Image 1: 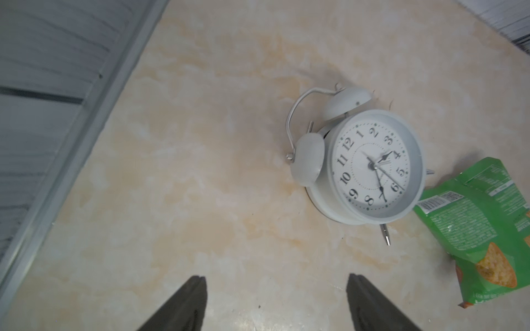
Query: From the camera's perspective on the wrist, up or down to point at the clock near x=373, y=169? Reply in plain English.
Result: The answer is up.
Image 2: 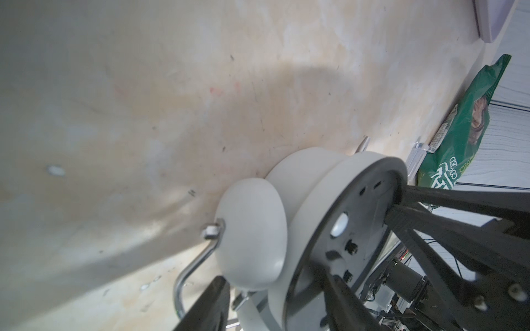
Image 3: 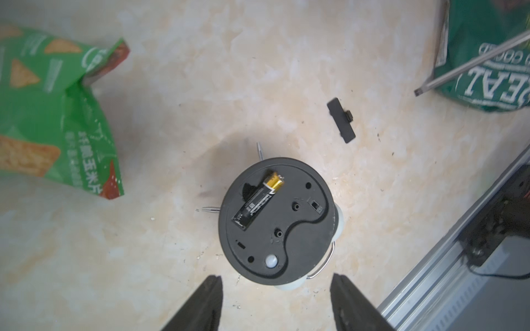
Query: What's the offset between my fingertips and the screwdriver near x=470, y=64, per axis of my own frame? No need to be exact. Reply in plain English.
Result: It needs 10 in to the right, 4 in up and 9 in forward.
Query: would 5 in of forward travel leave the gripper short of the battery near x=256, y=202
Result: no
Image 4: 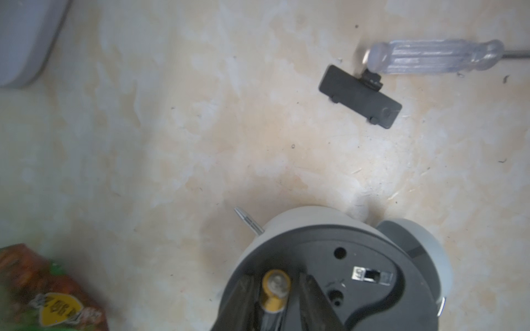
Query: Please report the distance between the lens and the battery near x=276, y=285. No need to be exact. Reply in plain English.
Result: That's 3 in.
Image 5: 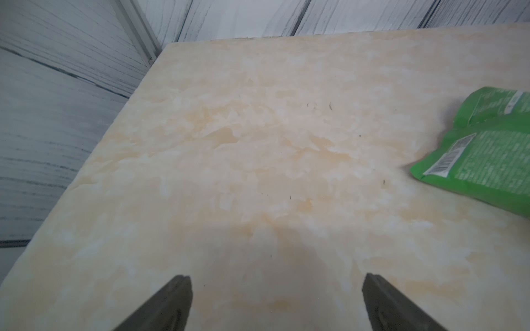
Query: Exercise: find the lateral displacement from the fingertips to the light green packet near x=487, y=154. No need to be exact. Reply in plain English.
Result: Something like 6 in to the right.
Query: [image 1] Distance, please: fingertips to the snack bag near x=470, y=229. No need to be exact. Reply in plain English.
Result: Approximately 9 in.
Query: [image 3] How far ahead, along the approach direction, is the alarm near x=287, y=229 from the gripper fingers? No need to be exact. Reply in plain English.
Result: 3 in from the fingertips.
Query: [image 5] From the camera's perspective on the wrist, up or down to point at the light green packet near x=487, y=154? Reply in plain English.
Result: Up in the wrist-cam view.
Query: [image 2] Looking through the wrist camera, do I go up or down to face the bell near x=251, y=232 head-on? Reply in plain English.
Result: Camera frame says up.
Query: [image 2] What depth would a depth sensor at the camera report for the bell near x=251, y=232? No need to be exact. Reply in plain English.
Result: 3 in or so.
